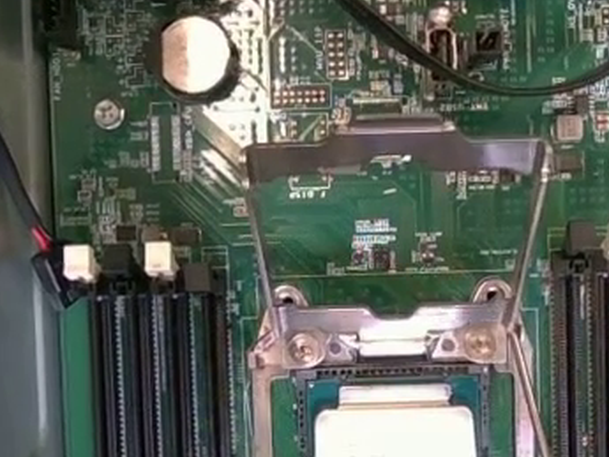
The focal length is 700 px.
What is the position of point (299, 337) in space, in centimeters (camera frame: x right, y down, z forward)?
(-0.1, 2.9, 18.3)

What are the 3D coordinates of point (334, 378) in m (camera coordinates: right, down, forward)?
(0.008, 0.040, 0.182)

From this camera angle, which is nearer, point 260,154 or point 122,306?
point 260,154

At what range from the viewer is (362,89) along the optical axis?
0.627ft

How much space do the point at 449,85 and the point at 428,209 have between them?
33mm

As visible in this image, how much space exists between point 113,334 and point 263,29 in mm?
92

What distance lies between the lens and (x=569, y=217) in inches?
7.24

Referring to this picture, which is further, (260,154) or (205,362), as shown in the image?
(205,362)

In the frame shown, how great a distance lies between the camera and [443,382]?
0.178m

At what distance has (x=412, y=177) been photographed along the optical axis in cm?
18.8

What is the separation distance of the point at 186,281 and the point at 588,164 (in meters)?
0.110

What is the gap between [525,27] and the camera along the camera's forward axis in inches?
7.41

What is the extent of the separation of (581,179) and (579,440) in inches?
2.78

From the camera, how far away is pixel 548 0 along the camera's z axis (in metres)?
0.188

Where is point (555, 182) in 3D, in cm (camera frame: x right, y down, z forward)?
(6.8, -1.2, 18.5)

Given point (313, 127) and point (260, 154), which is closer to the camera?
point (260, 154)

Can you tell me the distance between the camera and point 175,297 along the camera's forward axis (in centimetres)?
18.8

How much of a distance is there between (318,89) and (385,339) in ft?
0.229

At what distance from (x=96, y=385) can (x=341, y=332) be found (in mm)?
68

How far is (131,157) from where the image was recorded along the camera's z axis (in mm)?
196

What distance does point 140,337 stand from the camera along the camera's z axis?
0.620ft
